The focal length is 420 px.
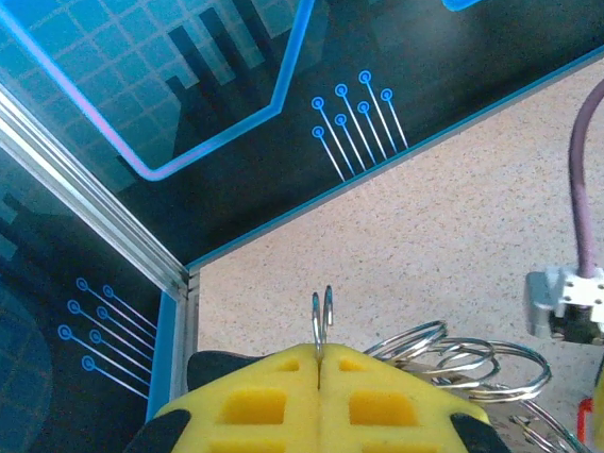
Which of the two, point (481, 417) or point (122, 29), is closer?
point (481, 417)

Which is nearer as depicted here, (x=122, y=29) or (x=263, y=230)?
(x=122, y=29)

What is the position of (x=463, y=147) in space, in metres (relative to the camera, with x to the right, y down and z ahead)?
(0.222, -0.109, 0.560)

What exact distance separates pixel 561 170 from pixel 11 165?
0.642 meters

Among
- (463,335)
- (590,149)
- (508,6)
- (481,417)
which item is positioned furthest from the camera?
(508,6)

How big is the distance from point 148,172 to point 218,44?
0.207 metres

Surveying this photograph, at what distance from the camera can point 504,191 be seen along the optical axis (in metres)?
0.474

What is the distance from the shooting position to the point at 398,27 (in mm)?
529

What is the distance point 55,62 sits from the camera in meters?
0.489

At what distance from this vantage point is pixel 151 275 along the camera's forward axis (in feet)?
2.165

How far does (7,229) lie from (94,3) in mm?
267

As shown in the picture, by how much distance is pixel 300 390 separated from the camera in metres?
0.071

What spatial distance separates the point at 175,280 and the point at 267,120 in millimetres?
300

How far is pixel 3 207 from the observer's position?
45.9 centimetres

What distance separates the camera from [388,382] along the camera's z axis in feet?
0.239

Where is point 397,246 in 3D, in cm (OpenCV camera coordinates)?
(11.4, 2.3, 49.4)

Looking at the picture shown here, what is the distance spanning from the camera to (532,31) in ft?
1.838

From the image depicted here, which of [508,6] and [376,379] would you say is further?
[508,6]

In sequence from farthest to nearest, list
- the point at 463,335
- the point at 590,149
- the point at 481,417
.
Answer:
the point at 590,149, the point at 463,335, the point at 481,417

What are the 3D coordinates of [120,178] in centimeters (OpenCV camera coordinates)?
(-25.7, -6.9, 59.1)

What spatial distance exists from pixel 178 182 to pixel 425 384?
58.2cm

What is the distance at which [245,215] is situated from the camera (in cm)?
66.4

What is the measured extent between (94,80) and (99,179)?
0.460 ft
